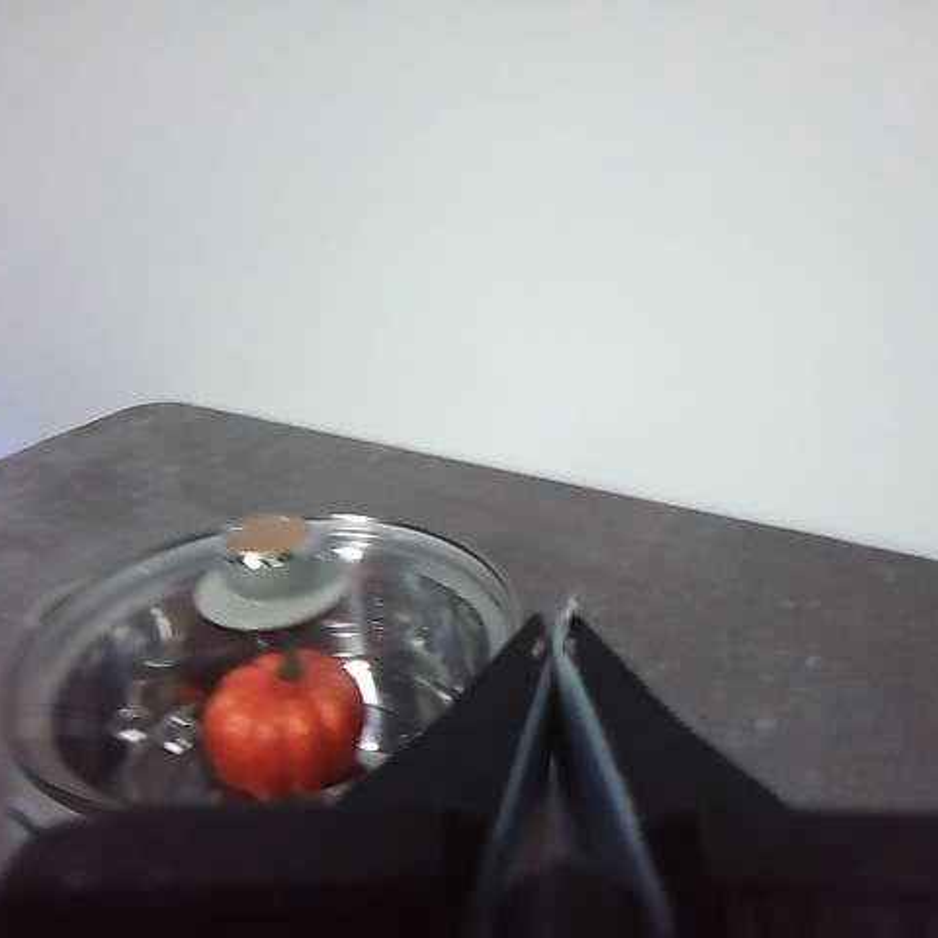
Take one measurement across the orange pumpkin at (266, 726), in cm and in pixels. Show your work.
Actual size ≈ 7.8 cm
Edge pixels: (203, 736), (363, 711)
Apparent size = √((363 - 203)² + (736 - 711)²) = 162 px
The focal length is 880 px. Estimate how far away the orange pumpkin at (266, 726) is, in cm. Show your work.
Depth = focal length × actual size / apparent size = 880 × 7.8 / 162 = 42.4 cm
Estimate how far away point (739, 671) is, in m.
0.636
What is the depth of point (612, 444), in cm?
88.2
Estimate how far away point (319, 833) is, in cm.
5.5
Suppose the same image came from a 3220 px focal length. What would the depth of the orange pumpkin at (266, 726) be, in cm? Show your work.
Depth = focal length × actual size / apparent size = 3220 × 7.8 / 162 = 155.0 cm
